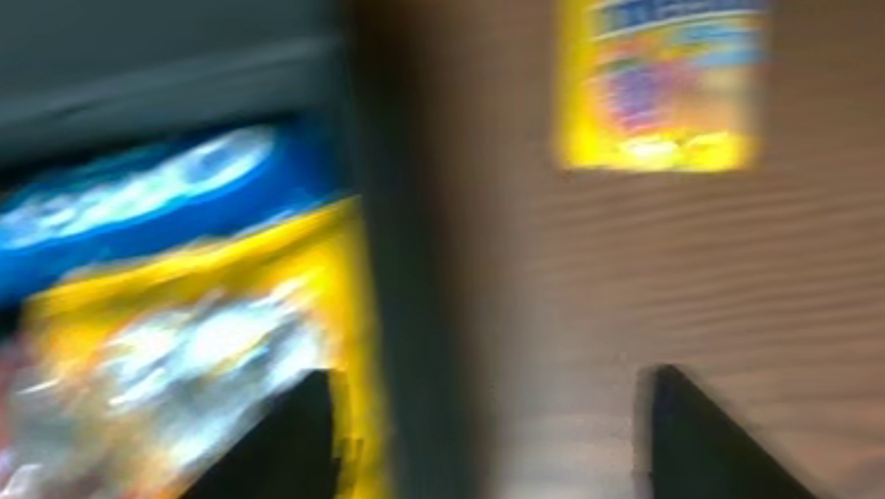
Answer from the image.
left or right for the small yellow canister
A) right
B) left
A
What's the forward offset of the small yellow canister from the fingertips along the tool axis?
A) 2.2 inches
B) 5.2 inches
C) 1.4 inches
D) 3.4 inches
B
